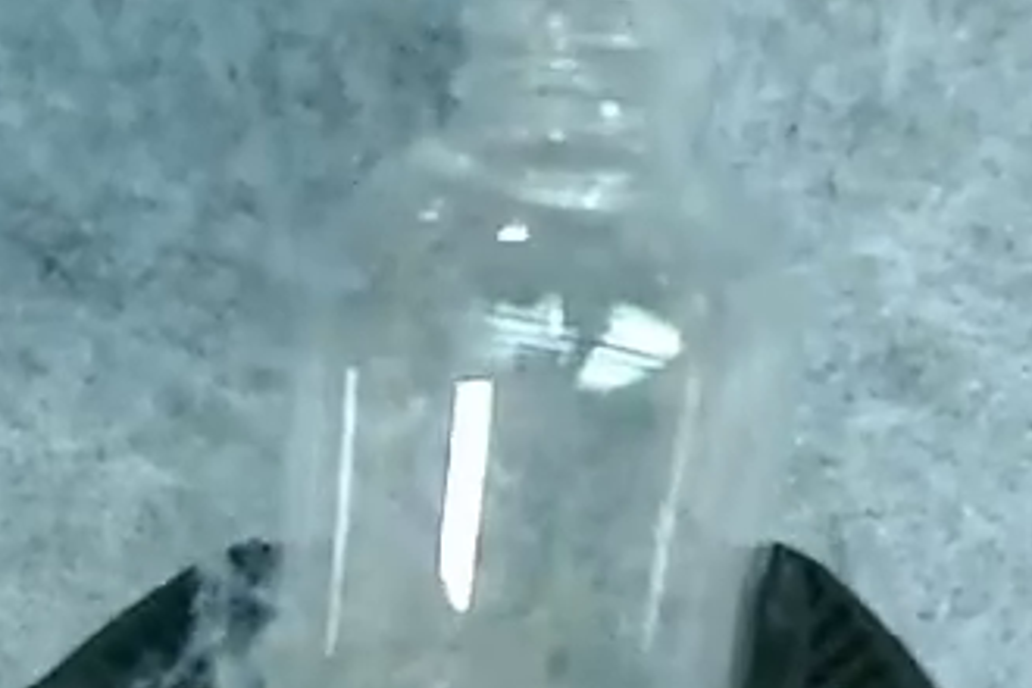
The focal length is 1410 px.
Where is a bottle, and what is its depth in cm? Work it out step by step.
Position in the image: (536, 442)
Endpoints: (288, 485), (750, 549)
Span in the image = √((750 - 288)² + (549 - 485)²) = 466 px
Actual span ≈ 4.4 cm
Depth = focal length · actual span / span in the image = 1410 · 4.4 / 466 = 13.3 cm
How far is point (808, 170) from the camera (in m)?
0.12
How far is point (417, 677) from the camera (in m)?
0.13
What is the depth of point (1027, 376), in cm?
13.3
